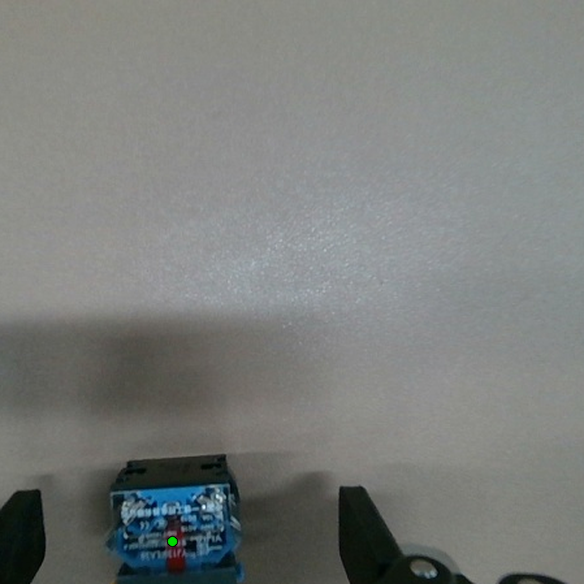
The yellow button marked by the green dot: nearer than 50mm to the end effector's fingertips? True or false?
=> True
